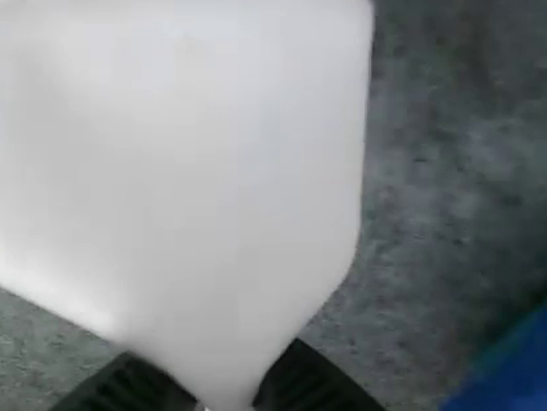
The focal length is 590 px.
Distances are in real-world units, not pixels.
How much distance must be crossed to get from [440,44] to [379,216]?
0.185 feet

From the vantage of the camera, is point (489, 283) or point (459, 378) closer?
point (489, 283)

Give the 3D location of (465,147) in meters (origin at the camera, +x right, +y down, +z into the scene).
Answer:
(0.057, -0.017, 0.179)

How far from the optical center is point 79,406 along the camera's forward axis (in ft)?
0.314

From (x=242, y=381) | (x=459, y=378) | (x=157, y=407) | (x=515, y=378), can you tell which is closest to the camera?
(x=157, y=407)

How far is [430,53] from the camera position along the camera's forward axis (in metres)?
0.166

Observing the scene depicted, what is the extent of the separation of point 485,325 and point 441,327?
0.015 metres

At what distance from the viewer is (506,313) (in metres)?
0.210

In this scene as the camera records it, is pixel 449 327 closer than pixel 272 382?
No

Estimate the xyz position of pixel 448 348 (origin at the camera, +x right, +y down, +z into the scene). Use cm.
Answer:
(6.5, 5.3, 21.9)

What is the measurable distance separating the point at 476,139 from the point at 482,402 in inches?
3.14

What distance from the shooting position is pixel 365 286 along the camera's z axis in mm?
208

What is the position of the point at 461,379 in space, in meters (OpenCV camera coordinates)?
(0.072, 0.067, 0.227)

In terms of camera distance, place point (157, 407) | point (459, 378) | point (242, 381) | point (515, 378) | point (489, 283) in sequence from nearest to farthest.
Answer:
1. point (157, 407)
2. point (242, 381)
3. point (515, 378)
4. point (489, 283)
5. point (459, 378)

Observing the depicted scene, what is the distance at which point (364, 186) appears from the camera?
18.8 cm

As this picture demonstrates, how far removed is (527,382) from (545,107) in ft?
0.263

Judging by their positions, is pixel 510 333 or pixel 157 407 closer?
pixel 157 407

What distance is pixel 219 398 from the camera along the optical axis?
4.75 inches

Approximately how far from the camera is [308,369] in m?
0.110

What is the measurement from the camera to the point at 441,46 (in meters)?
0.164

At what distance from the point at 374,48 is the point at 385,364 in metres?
0.121

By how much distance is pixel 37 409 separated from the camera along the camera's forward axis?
249mm

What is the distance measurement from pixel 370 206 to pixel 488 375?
0.063 metres
